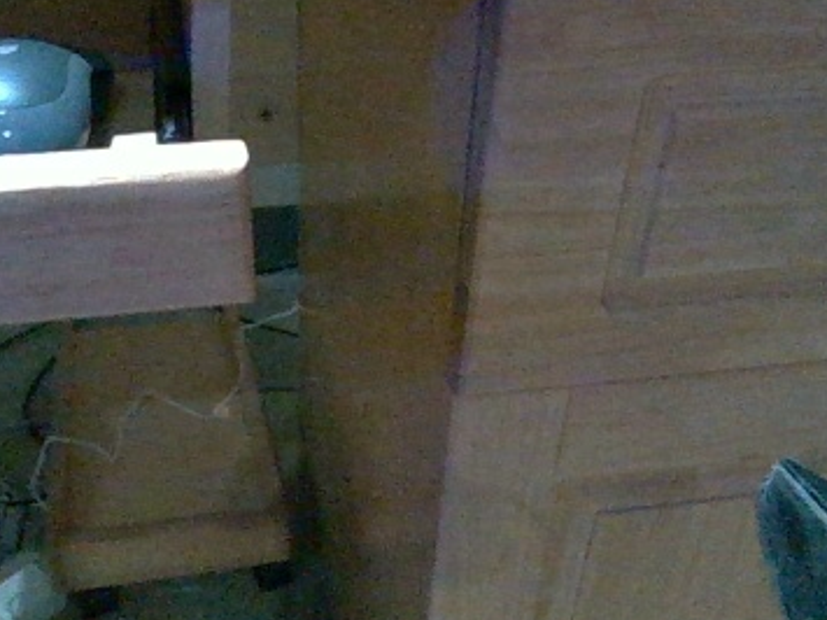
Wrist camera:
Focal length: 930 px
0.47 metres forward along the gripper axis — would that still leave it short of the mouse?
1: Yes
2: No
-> 2
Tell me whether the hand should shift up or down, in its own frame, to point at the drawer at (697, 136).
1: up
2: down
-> 2
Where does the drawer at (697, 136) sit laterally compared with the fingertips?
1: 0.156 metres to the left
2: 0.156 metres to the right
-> 2
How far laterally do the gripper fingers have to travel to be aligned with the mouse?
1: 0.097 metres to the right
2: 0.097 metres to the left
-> 2
